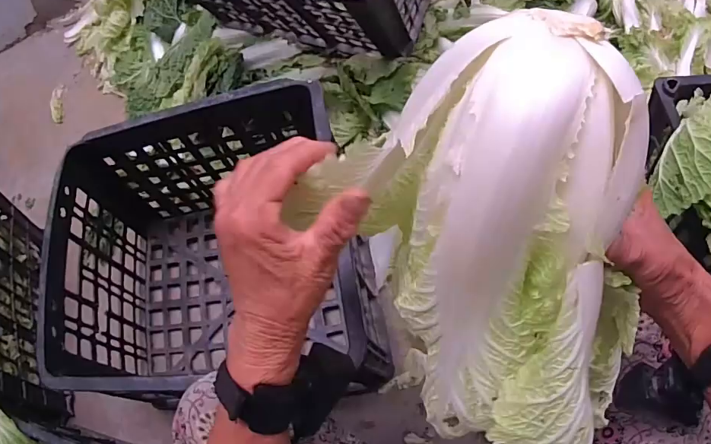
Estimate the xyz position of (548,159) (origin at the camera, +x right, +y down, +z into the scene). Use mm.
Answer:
(75, -24, 169)

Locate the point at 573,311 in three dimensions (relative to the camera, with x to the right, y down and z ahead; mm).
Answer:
(96, 44, 193)

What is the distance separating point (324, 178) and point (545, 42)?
14.3 cm

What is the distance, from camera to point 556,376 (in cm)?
20.3

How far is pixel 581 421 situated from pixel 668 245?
11.2 cm

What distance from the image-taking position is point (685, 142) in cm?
36.5

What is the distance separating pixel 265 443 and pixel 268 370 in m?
0.057

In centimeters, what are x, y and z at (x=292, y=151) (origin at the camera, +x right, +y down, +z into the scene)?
(-3.7, -3.9, 26.7)

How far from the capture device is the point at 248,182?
0.859 feet

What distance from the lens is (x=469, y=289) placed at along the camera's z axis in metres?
0.217

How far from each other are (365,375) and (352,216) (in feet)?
1.482

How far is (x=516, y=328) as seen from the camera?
22.4cm

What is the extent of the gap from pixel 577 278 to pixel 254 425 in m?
0.208

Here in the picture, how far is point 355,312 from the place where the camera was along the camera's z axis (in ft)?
1.478

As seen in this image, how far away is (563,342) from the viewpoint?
0.652ft

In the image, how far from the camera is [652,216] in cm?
23.4

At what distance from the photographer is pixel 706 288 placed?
0.229 m

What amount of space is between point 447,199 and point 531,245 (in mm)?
43
